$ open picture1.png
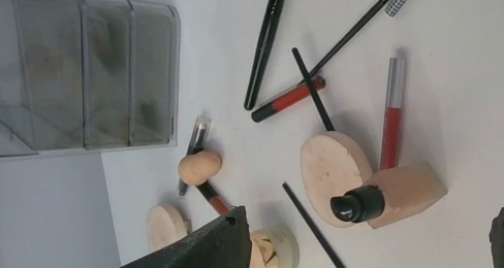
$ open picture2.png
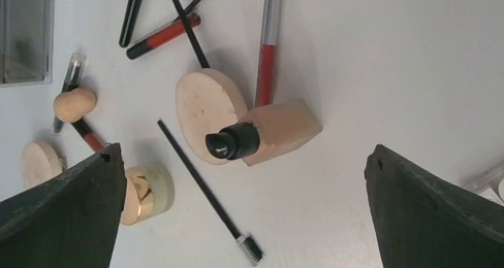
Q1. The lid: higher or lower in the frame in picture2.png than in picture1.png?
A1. Higher

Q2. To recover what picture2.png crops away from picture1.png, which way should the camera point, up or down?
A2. Up

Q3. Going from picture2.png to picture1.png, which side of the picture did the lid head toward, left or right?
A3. Right

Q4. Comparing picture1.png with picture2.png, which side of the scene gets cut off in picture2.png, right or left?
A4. Left

